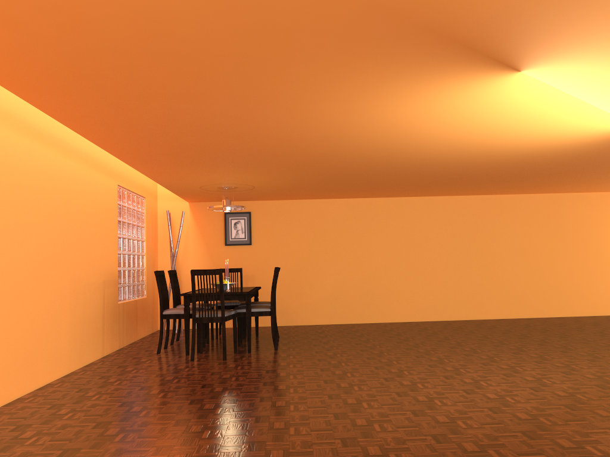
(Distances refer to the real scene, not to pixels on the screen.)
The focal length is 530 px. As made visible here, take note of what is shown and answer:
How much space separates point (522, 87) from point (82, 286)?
12.3ft

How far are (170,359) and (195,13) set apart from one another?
11.6 feet

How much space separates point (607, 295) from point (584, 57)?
596 cm

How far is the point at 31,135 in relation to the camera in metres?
3.71

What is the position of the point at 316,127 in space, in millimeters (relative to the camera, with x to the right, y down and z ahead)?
(76, -667, 3471)

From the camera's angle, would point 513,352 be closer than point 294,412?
No

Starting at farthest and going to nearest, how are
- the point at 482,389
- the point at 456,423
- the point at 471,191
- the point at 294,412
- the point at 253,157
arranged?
the point at 471,191, the point at 253,157, the point at 482,389, the point at 294,412, the point at 456,423

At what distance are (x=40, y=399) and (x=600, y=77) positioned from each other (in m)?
3.75

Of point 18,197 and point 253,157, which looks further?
point 253,157

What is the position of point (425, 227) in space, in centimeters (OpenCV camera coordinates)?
(166, -1, 730)

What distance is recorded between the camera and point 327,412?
9.49ft

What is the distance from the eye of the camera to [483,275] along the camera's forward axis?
727 cm

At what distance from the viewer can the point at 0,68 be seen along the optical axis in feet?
7.65

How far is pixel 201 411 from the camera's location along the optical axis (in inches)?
118

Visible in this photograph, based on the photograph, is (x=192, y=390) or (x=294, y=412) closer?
(x=294, y=412)

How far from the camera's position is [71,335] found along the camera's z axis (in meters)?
4.30

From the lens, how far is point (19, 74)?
94.5 inches

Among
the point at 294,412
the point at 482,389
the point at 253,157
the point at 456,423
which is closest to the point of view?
the point at 456,423

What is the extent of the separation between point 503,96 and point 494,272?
4786 mm

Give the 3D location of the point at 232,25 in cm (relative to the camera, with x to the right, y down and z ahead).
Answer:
(-27, -76, 198)

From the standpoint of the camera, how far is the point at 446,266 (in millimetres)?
7269

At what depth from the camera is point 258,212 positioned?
23.8 feet

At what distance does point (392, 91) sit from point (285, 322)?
15.9 ft
